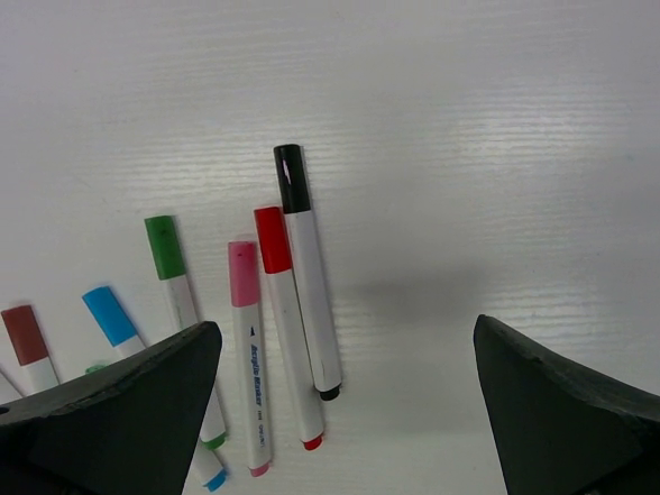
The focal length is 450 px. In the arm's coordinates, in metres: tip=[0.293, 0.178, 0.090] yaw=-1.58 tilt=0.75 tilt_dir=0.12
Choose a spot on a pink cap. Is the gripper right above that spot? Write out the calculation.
Pink cap: pixel (243, 251)
Where the gripper would land: (367, 294)
Offset right in the picture ≈ -0.059 m
Offset up in the picture ≈ 0.021 m
Picture right, in the arm's axes = (cos(yaw), sin(yaw)) = (cos(-1.58), sin(-1.58)) = (-0.009, -1.000)
Picture up, in the arm's axes = (-sin(yaw), cos(yaw)) = (1.000, -0.009)
Move = offset right * picture right + offset up * picture up = -0.059 * (-0.009, -1.000) + 0.021 * (1.000, -0.009) = (0.022, 0.059) m
New position = tip + move = (0.293, 0.178) + (0.022, 0.059) = (0.315, 0.237) m
Length of the move = sqrt(0.022^2 + 0.059^2) = 0.063 m
Lined up (within 0.02 m)? 0.063 >= 0.02, so no
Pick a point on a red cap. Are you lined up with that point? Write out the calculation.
Red cap: pixel (267, 218)
Where the gripper would land: (367, 294)
Offset right in the picture ≈ -0.045 m
Offset up in the picture ≈ 0.038 m
Picture right, in the arm's axes = (cos(yaw), sin(yaw)) = (cos(-1.58), sin(-1.58)) = (-0.009, -1.000)
Picture up, in the arm's axes = (-sin(yaw), cos(yaw)) = (1.000, -0.009)
Move = offset right * picture right + offset up * picture up = -0.045 * (-0.009, -1.000) + 0.038 * (1.000, -0.009) = (0.038, 0.045) m
New position = tip + move = (0.293, 0.178) + (0.038, 0.045) = (0.331, 0.223) m
Length of the move = sqrt(0.038^2 + 0.045^2) = 0.059 m
Lined up (within 0.02 m)? 0.059 >= 0.02, so no
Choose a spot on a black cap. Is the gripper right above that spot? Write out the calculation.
Black cap: pixel (287, 156)
Where the gripper would land: (367, 294)
Offset right in the picture ≈ -0.035 m
Offset up in the picture ≈ 0.065 m
Picture right, in the arm's axes = (cos(yaw), sin(yaw)) = (cos(-1.58), sin(-1.58)) = (-0.009, -1.000)
Picture up, in the arm's axes = (-sin(yaw), cos(yaw)) = (1.000, -0.009)
Move = offset right * picture right + offset up * picture up = -0.035 * (-0.009, -1.000) + 0.065 * (1.000, -0.009) = (0.065, 0.034) m
New position = tip + move = (0.293, 0.178) + (0.065, 0.034) = (0.358, 0.212) m
Length of the move = sqrt(0.065^2 + 0.034^2) = 0.073 m
Lined up (within 0.02 m)? 0.073 >= 0.02, so no
